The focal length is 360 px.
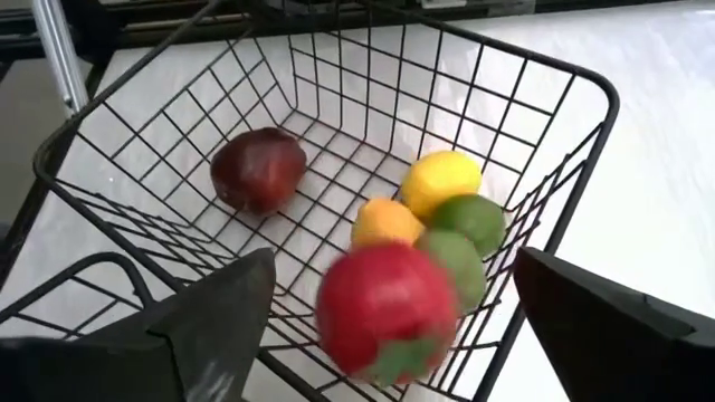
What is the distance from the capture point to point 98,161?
37.8cm

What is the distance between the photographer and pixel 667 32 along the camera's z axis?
369 millimetres

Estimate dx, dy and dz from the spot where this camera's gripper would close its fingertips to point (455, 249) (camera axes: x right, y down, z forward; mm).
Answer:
(43, 7, 95)

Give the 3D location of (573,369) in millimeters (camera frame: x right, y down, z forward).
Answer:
(48, 37, 81)

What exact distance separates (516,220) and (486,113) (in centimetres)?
12.4

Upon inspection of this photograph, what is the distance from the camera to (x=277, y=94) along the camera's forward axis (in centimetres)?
39.2

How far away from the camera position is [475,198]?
0.788 feet

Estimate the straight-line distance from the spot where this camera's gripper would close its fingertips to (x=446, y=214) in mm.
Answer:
135

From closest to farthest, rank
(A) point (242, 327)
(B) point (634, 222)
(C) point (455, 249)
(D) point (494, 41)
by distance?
(A) point (242, 327) → (C) point (455, 249) → (D) point (494, 41) → (B) point (634, 222)

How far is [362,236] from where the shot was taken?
0.25m

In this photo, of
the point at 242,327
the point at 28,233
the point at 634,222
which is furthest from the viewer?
the point at 28,233

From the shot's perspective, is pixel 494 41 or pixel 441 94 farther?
pixel 441 94

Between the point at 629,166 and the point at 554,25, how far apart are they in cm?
19.0

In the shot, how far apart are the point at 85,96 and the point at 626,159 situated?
55.4 cm

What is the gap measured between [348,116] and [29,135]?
0.35m

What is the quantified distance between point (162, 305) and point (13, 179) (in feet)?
1.41

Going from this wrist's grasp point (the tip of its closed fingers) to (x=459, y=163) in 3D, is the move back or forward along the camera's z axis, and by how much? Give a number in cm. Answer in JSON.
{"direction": "forward", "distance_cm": 14.9}

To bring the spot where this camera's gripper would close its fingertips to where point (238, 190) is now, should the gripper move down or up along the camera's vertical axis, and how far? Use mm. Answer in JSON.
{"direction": "up", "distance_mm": 29}

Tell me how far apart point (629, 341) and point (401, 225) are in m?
0.17

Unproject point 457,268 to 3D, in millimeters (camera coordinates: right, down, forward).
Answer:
(53, 35, 198)

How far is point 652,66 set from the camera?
351 mm

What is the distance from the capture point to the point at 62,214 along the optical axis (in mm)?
350

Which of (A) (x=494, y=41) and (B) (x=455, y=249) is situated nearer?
(B) (x=455, y=249)

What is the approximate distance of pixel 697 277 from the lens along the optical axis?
256mm

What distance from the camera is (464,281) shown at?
198mm

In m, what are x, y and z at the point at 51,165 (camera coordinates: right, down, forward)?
(-0.321, -0.040, 0.367)

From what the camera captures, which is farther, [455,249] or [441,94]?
[441,94]
